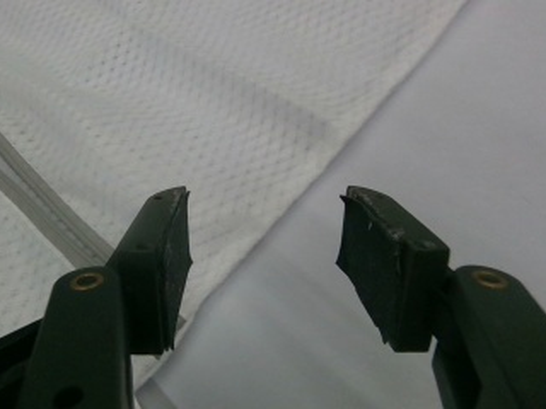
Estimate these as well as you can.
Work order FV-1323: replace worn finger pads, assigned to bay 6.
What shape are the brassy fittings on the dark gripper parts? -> Round, like rings
Report the depth value at the spot at (280, 247). -> 0.152 metres
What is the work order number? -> FV-1323
How far into the scene is the spot near (12, 171), counting from the camera? -> 0.174 metres
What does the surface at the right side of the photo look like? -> A smooth, plain, pale grey surface
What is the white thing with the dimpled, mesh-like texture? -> A piece of fabric
